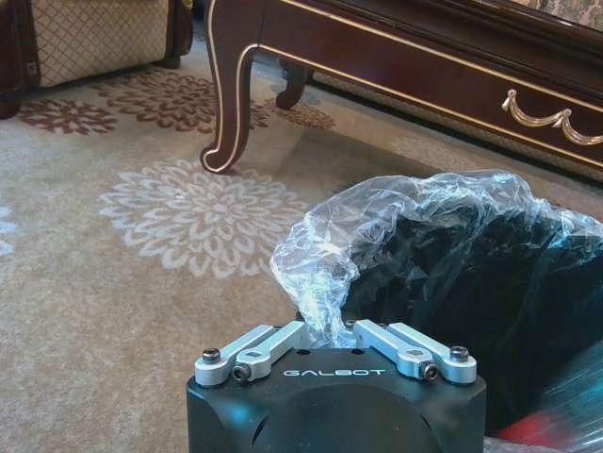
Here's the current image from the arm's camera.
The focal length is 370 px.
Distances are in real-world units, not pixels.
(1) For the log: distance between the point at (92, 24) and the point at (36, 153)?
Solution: Approximately 470mm.
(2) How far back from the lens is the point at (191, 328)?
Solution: Approximately 535mm.
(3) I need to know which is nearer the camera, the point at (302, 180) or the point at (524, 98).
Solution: The point at (524, 98).
